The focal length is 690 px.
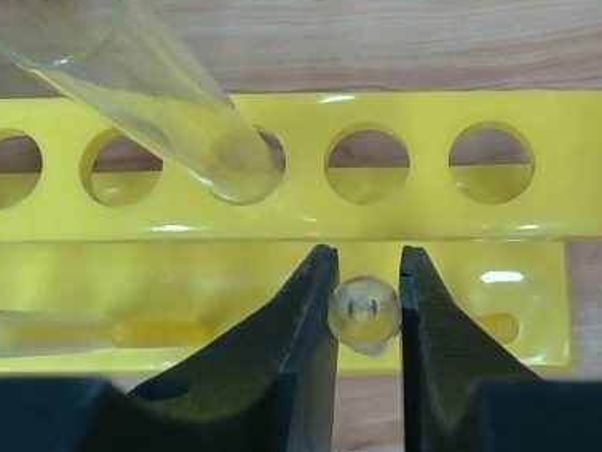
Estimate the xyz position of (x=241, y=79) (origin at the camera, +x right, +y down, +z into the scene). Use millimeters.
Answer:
(-23, -60, 281)

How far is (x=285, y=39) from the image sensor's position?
281mm

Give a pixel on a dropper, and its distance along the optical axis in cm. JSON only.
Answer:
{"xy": [47, 329], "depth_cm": 20.1}

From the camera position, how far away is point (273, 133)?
0.179 meters

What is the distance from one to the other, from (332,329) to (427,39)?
0.599 feet

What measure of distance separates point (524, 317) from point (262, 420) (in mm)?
189

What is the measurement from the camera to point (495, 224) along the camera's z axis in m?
0.166

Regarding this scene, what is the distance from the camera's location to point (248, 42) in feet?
0.929

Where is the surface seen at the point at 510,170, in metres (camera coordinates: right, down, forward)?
(0.076, -0.020, 0.240)

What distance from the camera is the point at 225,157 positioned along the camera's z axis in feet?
0.485

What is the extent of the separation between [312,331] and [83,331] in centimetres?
13.5

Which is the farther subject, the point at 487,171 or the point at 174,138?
the point at 487,171

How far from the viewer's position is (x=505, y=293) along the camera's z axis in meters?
0.238

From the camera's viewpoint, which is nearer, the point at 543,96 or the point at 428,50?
the point at 543,96

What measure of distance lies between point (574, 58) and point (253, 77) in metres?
0.130

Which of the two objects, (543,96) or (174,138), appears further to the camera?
(543,96)

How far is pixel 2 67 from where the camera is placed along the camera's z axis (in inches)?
11.73

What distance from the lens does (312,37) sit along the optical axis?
279 millimetres

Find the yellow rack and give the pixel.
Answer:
(192, 171)
